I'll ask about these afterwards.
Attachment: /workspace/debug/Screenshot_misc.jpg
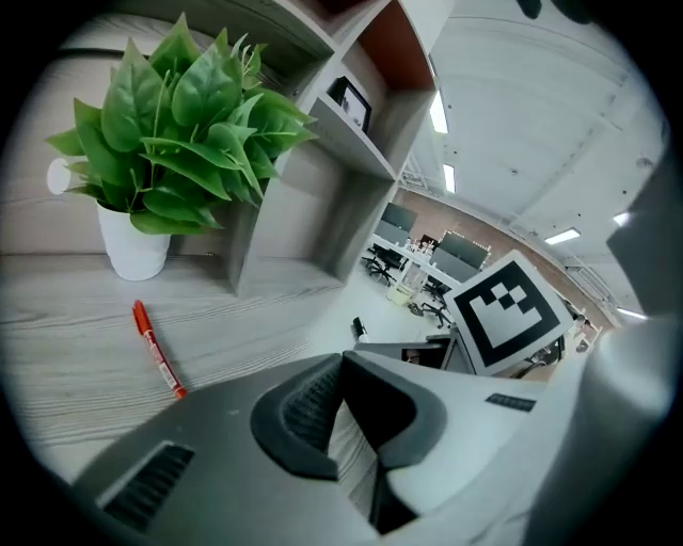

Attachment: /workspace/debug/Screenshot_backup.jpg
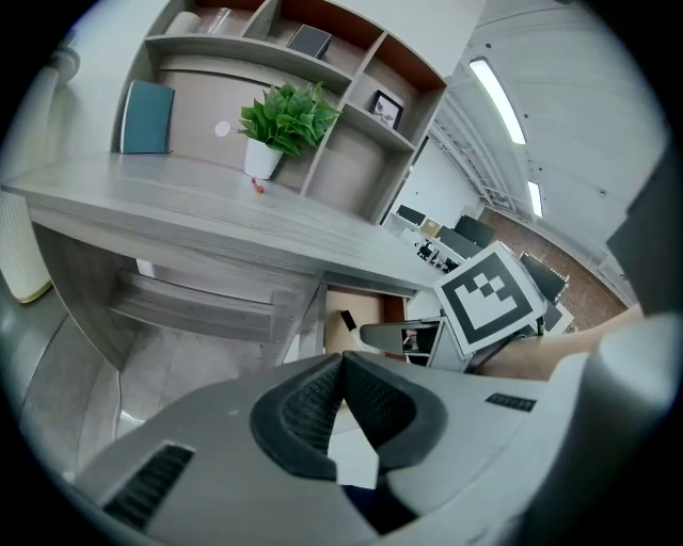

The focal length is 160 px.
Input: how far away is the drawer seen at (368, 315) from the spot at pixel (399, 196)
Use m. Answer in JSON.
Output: {"value_m": 3.667}
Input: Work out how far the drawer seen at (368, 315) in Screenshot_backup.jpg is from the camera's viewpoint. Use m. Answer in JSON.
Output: {"value_m": 0.324}
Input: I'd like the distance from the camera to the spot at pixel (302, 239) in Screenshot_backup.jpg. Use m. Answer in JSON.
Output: {"value_m": 0.170}
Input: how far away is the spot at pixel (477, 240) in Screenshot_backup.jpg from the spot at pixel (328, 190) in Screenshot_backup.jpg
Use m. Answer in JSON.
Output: {"value_m": 2.356}
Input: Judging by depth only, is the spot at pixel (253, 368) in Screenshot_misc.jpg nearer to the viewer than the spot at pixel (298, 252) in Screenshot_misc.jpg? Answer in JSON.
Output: {"value": true}
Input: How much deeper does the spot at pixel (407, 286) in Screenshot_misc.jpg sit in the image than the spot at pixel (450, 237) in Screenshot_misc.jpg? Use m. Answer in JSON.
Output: {"value_m": 0.469}
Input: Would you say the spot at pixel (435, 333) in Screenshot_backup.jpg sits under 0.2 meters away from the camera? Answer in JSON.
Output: {"value": true}
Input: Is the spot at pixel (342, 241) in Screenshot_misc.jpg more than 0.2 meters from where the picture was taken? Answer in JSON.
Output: {"value": true}
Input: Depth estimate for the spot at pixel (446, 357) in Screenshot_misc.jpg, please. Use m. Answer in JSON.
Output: {"value_m": 0.084}
